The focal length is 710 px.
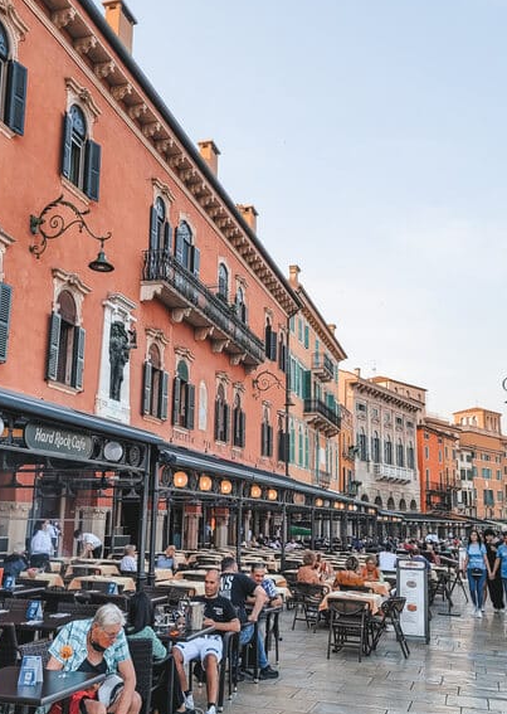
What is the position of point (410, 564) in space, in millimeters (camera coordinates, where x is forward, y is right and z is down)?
(11264, 2514, 3323)

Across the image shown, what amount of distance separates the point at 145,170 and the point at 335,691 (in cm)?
1606

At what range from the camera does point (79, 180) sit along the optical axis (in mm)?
16893

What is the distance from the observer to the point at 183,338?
22.3 meters

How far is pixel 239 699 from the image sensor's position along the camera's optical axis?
7085 millimetres

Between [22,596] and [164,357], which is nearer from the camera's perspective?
[22,596]

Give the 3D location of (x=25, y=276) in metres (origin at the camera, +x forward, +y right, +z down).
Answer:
(14.57, -4.68, -1.65)

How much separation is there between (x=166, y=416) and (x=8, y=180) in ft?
28.2

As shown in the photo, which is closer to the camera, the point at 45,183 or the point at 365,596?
the point at 365,596

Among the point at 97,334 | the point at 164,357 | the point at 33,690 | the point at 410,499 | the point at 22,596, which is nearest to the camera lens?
the point at 33,690

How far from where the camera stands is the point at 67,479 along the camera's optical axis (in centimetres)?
1481

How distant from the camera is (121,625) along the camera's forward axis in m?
4.67

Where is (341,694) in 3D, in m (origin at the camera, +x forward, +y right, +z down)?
(7.36, 0.93, 3.56)

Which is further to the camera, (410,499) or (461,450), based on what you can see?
(461,450)

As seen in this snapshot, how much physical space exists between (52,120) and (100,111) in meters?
2.41

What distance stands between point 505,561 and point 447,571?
282cm

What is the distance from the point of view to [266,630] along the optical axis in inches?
339

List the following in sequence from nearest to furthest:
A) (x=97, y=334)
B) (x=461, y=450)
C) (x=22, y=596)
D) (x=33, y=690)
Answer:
(x=33, y=690) < (x=22, y=596) < (x=97, y=334) < (x=461, y=450)

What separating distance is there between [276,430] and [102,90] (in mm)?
17980

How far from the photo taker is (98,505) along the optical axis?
57.5 feet

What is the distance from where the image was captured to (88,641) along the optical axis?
4.66m

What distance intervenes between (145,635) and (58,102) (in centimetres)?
1357

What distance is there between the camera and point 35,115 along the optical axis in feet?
49.8
